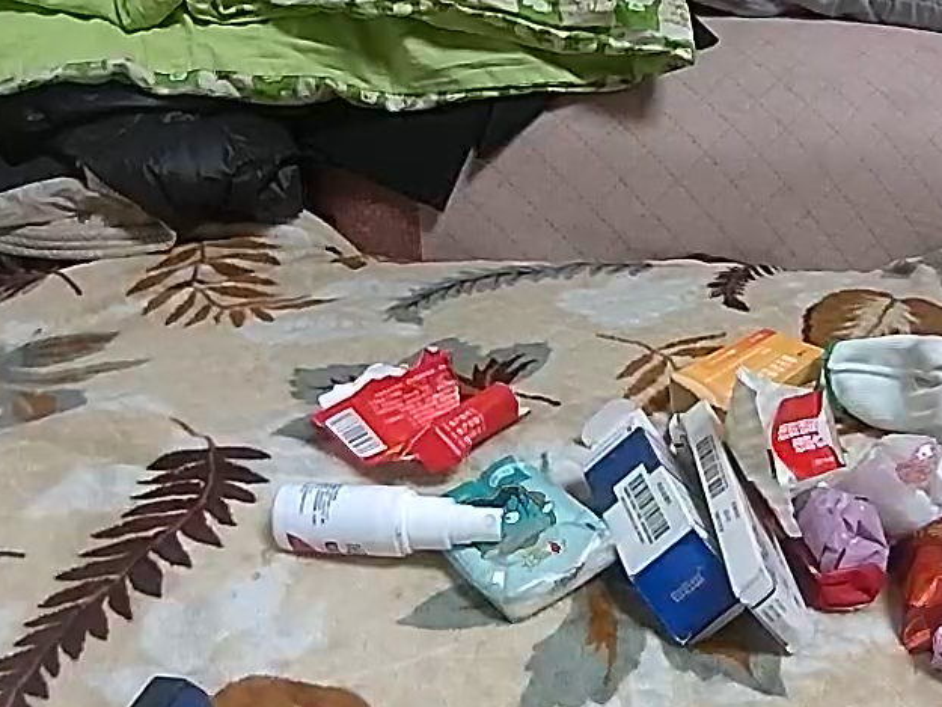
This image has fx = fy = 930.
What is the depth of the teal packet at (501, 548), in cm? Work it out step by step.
Actual span: about 6.2 cm
Opposite edges: (458, 579), (574, 497)
Span in the image = sqrt((574 - 458)^2 + (579 - 497)^2) = 142 px
Depth = focal length * actual span / span in the image = 930 * 6.2 / 142 = 40.6 cm
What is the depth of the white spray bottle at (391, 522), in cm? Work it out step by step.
Actual span: about 10.3 cm
Opposite edges: (270, 519), (505, 525)
Span in the image = sqrt((505 - 270)^2 + (525 - 519)^2) = 235 px
Depth = focal length * actual span / span in the image = 930 * 10.3 / 235 = 40.8 cm
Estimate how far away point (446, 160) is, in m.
0.74
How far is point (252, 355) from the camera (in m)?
0.55
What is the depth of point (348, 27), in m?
0.67
